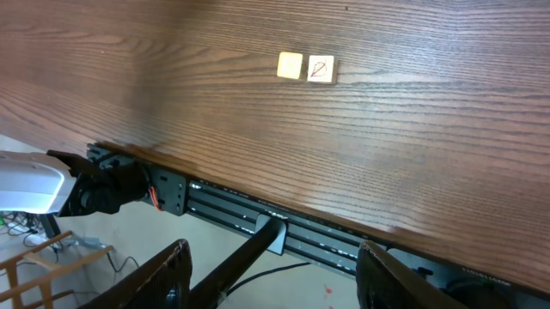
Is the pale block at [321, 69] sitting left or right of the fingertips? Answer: right
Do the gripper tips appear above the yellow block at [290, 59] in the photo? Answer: No
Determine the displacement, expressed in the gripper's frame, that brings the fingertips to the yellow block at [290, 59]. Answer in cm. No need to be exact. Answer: 2 to the right, 3 up, 29 forward
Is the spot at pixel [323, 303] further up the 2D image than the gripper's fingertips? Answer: No
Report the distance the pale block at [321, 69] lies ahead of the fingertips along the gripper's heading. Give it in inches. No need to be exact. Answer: 11
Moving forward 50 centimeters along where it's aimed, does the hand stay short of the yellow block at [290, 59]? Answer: No
